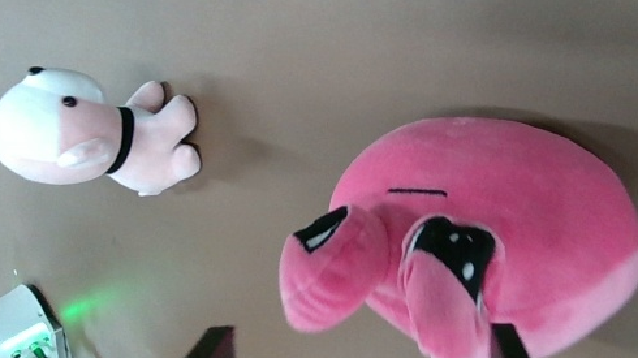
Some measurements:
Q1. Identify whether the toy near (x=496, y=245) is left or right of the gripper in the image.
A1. Right

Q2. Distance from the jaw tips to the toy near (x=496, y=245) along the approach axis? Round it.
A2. 6 cm

